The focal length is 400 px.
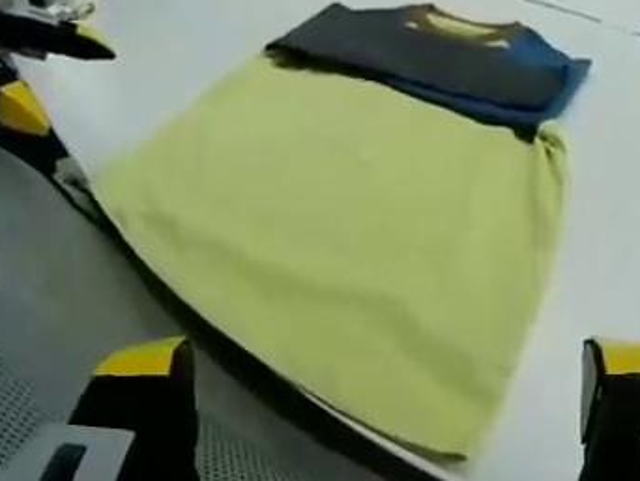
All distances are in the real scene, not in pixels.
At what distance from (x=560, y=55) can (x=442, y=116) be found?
0.178m

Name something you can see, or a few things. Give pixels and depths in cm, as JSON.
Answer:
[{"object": "garment", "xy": [433, 55], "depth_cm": 36.2}, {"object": "t-shirt", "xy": [349, 218], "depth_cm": 26.2}]

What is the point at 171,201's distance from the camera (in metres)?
0.303

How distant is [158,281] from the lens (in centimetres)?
27.2

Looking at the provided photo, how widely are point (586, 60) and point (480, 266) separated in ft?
0.926

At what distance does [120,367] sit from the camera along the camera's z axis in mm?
90

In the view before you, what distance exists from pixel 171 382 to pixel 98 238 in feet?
0.873

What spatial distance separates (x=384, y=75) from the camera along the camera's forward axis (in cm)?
35.3

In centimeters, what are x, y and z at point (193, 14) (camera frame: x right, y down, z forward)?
(-23.6, -37.6, 58.3)

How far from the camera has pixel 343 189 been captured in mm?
277

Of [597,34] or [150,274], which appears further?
[597,34]

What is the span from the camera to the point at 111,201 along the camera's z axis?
0.317 meters

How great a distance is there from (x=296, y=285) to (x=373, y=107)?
17.9 centimetres

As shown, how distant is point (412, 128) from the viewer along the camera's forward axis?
30.4cm

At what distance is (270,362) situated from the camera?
21.3 cm

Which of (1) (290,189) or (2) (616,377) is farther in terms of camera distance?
(1) (290,189)

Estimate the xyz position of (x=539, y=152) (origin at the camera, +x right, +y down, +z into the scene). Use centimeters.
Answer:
(16.4, -6.2, 25.9)

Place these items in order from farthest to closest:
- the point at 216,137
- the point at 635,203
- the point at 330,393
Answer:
the point at 216,137, the point at 635,203, the point at 330,393
